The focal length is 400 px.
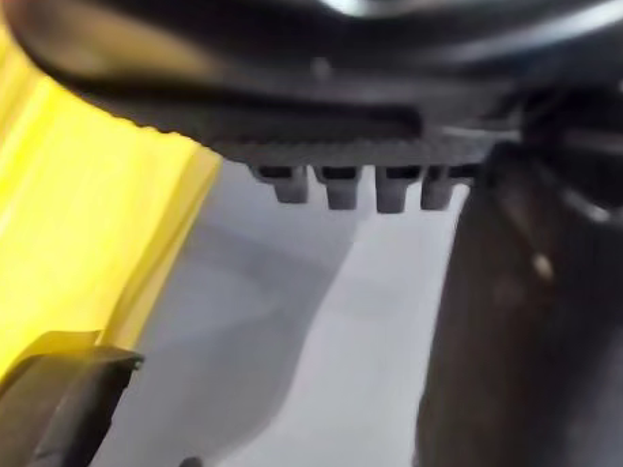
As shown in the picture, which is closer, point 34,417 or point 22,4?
point 22,4

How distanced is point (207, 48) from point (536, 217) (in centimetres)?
4.2

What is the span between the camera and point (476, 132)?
5.7 cm

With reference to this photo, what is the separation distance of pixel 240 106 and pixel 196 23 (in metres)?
0.012

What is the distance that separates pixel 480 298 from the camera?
5.1 cm

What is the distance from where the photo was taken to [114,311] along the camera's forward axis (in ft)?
1.509

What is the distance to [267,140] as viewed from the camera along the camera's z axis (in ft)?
0.219

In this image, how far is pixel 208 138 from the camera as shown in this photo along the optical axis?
0.067m

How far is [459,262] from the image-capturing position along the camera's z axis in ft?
0.186

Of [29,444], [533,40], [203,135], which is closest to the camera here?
[533,40]

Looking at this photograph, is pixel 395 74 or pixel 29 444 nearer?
pixel 395 74

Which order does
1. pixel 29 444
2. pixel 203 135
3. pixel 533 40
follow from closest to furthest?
pixel 533 40 → pixel 203 135 → pixel 29 444

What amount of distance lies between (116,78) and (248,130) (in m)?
0.017

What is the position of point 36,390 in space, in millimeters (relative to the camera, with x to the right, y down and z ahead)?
(-179, 103, 295)

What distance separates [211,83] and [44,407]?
0.315 meters

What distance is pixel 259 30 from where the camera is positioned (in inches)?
1.79

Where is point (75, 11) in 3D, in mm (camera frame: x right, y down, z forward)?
(-24, -23, 47)

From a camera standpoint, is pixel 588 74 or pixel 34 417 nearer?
pixel 588 74

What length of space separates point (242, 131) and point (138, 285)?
0.475 m

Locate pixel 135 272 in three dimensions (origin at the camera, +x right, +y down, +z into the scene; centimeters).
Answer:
(-19.0, 4.4, 47.9)

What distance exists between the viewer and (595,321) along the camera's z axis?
39 millimetres

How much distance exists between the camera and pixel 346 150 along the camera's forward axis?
0.069 meters
